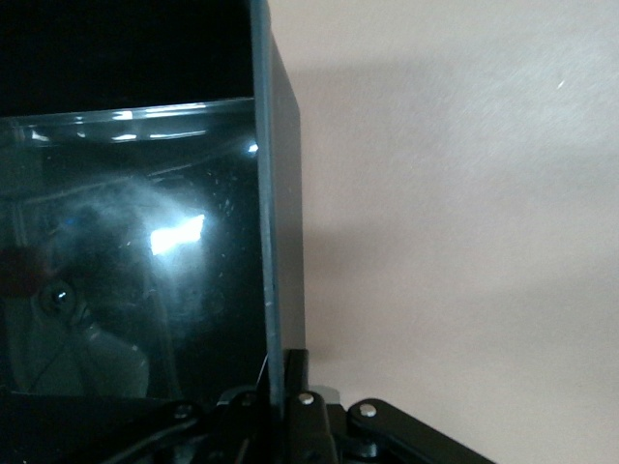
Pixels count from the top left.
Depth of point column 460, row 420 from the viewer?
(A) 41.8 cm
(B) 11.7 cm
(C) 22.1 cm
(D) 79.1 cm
(C) 22.1 cm
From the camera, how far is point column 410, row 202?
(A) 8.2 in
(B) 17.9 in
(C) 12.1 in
(A) 8.2 in
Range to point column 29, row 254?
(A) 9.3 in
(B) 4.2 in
(A) 9.3 in
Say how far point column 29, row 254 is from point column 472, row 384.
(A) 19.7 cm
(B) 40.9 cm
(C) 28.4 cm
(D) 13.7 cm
(C) 28.4 cm
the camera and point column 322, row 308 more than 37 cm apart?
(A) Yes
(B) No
(B) No
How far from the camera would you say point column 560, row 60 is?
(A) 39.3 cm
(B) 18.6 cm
(B) 18.6 cm
